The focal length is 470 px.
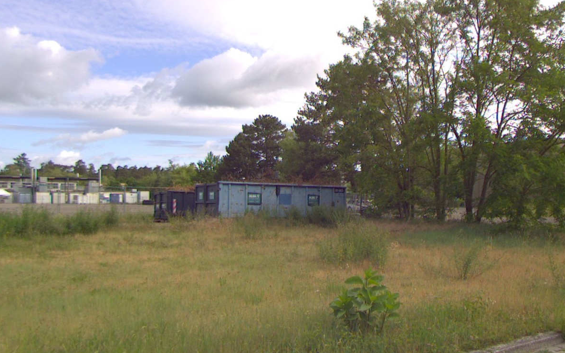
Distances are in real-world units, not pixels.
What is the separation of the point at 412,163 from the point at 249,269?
34.8ft

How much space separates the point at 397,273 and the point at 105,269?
5545mm

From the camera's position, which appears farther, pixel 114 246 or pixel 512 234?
pixel 512 234

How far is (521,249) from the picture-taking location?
36.7 feet

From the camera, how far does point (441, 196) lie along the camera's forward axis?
18.3 m

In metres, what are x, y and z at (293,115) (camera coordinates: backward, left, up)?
(-57.20, -1.38, 7.12)

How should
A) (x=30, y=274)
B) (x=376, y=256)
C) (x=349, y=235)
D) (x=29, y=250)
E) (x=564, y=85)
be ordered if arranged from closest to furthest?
(x=30, y=274) → (x=376, y=256) → (x=349, y=235) → (x=29, y=250) → (x=564, y=85)

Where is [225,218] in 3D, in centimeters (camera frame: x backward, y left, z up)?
(-1728, 205, -148)

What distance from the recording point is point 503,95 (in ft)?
50.4

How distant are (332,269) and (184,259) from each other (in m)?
3.27

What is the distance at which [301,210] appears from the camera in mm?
20754

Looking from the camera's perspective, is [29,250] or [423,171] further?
[423,171]

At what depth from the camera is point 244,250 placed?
11754 mm

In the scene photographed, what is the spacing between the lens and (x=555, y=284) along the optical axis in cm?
672

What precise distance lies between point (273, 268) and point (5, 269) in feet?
16.0

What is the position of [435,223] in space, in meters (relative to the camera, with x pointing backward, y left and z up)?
(-15.70, -5.25, -1.53)

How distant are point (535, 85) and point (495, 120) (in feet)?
11.5

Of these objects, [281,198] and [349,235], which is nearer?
[349,235]

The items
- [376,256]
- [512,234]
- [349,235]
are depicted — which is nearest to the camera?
[376,256]

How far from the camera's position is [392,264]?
9.43 m

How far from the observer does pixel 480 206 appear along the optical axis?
15843mm

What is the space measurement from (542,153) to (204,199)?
12896 millimetres

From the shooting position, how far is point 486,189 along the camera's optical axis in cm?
1596
